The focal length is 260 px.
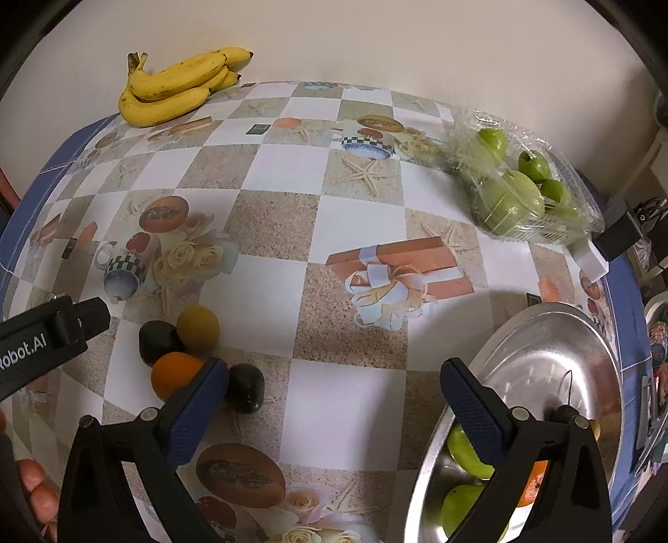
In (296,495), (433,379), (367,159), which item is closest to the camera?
(296,495)

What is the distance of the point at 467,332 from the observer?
0.15m

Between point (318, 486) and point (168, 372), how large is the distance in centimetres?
9.9

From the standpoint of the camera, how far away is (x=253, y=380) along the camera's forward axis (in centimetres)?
11.7

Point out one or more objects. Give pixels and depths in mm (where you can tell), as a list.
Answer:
- steel bowl (555, 359)
- clear wrapped tray (522, 188)
- tabletop (347, 293): 156 mm
- dull yellow fruit (198, 328): 123 mm

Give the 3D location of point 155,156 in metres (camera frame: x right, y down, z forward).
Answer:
(-0.196, -0.145, 0.206)

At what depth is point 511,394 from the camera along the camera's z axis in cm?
13.2

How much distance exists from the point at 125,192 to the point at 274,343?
0.22 m

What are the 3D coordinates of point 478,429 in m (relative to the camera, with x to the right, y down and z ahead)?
(0.052, 0.050, 0.070)

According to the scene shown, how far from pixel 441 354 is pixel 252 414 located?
11.6cm

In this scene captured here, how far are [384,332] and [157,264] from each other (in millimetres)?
164

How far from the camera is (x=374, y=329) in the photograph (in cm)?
14.8

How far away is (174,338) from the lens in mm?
123

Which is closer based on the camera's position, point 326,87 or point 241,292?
point 241,292

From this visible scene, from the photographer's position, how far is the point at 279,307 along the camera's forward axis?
149 mm

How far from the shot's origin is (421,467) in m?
0.09

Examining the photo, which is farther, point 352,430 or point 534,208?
point 534,208

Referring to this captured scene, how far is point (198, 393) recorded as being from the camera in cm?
8.0
